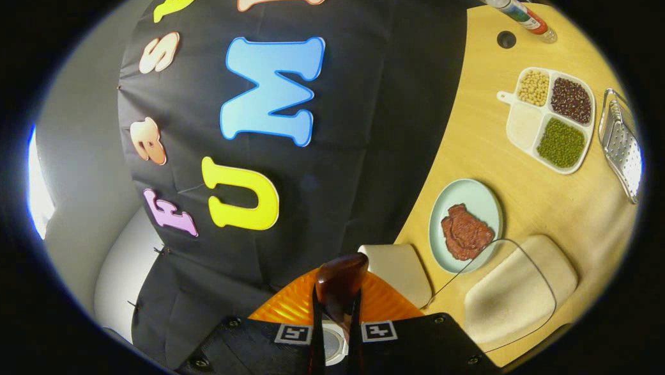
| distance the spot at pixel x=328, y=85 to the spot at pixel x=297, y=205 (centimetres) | 43.3 |
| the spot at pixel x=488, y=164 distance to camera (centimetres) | 30.3 |
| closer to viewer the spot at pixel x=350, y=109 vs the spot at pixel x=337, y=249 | spot at pixel x=350, y=109 |
